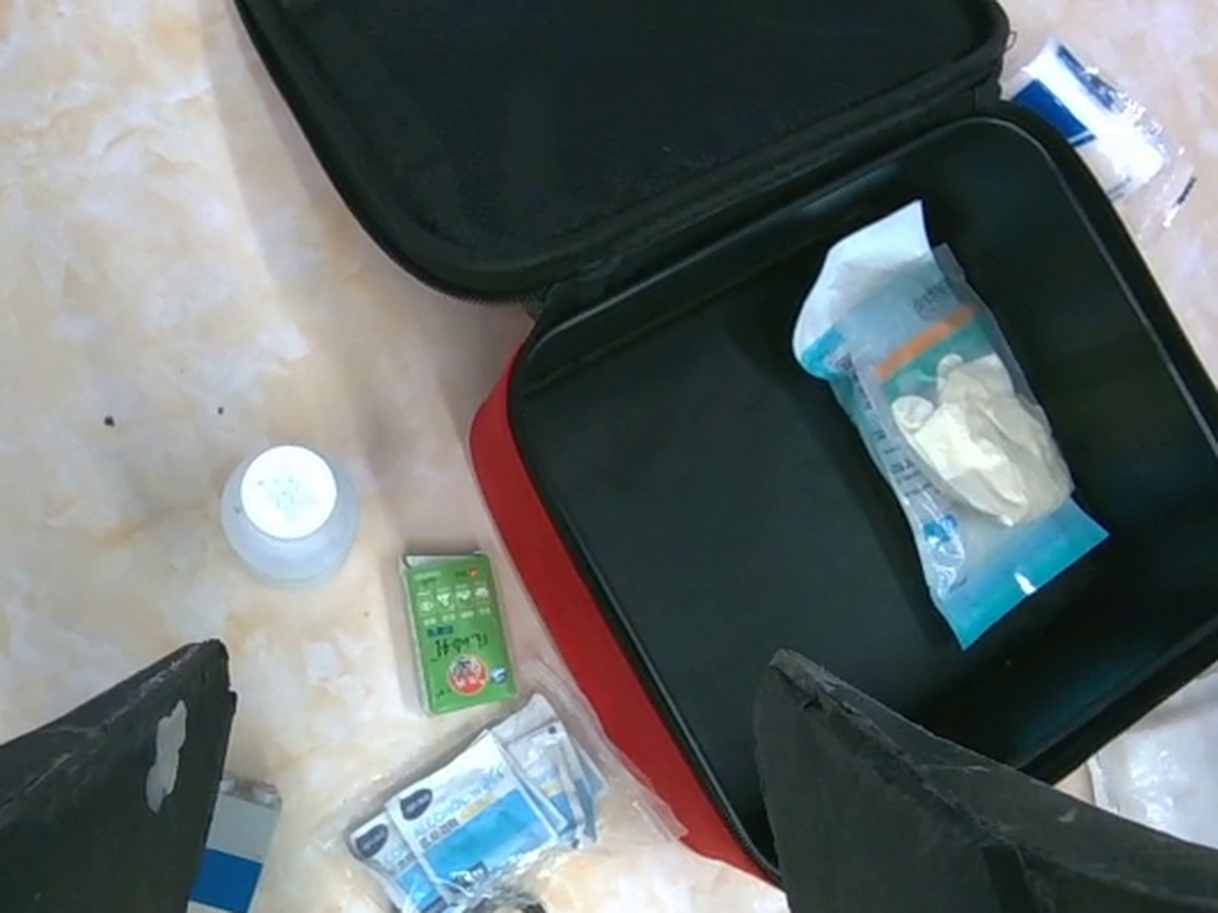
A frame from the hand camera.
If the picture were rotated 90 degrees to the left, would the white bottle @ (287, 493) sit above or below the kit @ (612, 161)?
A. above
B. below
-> B
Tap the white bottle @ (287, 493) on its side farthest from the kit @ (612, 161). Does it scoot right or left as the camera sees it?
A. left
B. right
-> B
